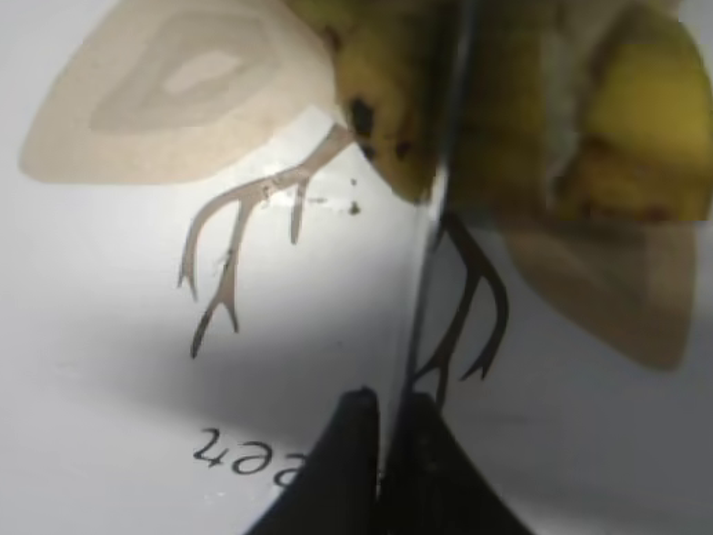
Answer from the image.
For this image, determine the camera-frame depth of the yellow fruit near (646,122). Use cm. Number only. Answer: 10.5
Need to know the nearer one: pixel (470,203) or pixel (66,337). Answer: pixel (470,203)
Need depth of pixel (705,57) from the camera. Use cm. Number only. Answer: 12.3
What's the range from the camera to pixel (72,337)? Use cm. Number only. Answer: 14.3
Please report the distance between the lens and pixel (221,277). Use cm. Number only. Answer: 13.8
